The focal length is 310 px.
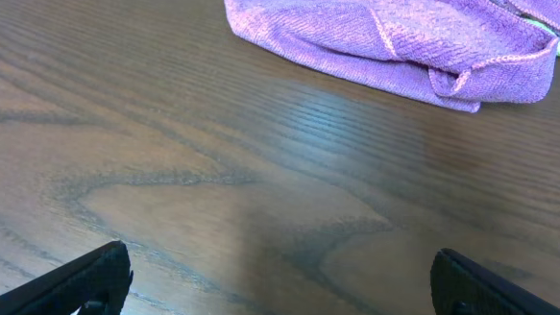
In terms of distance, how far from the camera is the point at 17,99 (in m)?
0.200

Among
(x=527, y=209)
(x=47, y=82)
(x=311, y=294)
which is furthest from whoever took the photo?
(x=47, y=82)

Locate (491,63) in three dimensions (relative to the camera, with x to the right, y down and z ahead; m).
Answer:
(0.114, -0.051, 0.167)

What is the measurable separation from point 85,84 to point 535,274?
296mm

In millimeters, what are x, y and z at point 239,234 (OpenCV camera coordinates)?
(-22, 42, 171)

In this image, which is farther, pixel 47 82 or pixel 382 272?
pixel 47 82

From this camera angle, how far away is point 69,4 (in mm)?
238

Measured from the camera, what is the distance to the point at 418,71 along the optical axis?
0.684ft

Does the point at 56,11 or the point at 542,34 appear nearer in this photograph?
the point at 542,34

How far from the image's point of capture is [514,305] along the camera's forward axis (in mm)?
63

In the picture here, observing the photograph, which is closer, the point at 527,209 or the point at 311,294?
the point at 311,294

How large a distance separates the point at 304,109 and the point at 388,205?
8.1 cm

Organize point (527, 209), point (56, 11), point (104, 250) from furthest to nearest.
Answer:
point (56, 11) > point (527, 209) > point (104, 250)

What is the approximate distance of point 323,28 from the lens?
199 mm

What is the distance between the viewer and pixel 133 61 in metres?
0.217

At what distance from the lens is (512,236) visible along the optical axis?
178 mm

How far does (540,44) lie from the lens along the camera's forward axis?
18.8 centimetres

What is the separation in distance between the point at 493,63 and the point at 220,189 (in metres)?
0.165

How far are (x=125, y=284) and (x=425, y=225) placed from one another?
0.155 metres

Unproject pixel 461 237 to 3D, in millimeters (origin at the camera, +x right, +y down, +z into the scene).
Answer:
(103, 46, 177)

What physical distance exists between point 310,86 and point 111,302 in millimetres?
172

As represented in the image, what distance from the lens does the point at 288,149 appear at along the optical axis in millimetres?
195

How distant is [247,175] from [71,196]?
0.100m
